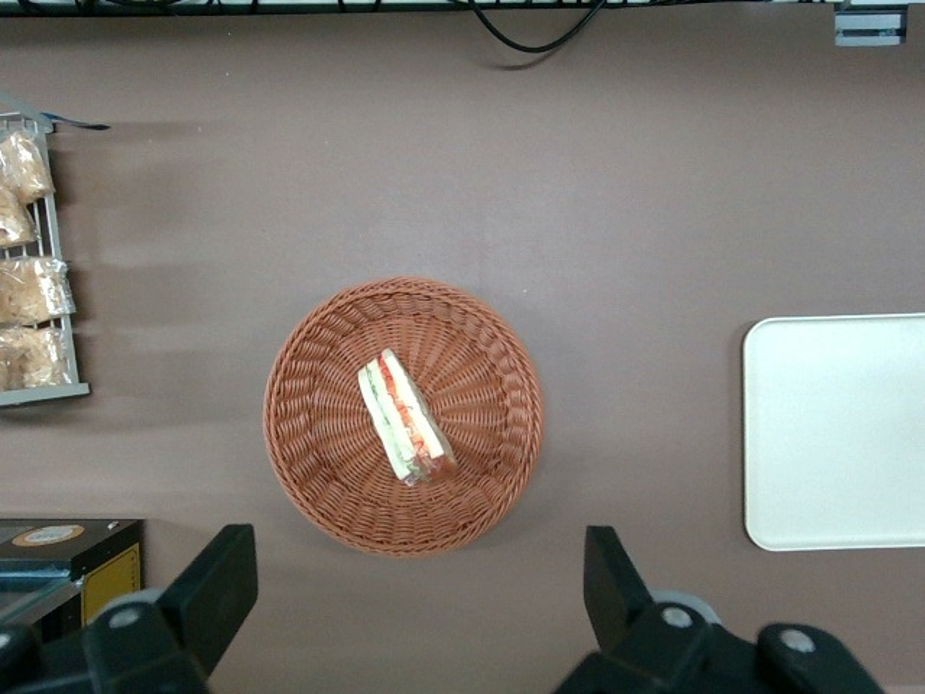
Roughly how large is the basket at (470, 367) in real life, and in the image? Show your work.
Physical size ≈ 29.0 cm
Opposite edges: (402, 278), (402, 555)
Size in pixels = 555 − 278 = 277 px
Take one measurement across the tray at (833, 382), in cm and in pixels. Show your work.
Physical size ≈ 26.2 cm
Opposite edges: (833, 317), (836, 547)
Size in pixels = √((836 − 833)² + (547 − 317)²) = 230 px
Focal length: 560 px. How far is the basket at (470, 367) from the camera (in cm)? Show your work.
Depth = focal length × physical size / size in pixels = 560 × 29.0 / 277 = 58.6 cm
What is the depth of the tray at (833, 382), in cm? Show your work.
Depth = focal length × physical size / size in pixels = 560 × 26.2 / 230 = 63.8 cm
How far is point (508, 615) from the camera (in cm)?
64.3
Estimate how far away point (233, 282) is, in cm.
63.6
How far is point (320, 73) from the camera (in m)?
0.630
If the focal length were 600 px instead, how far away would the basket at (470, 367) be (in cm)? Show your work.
Depth = focal length × physical size / size in pixels = 600 × 29.0 / 277 = 62.8 cm
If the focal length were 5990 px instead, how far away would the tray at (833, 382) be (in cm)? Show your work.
Depth = focal length × physical size / size in pixels = 5990 × 26.2 / 230 = 682.3 cm
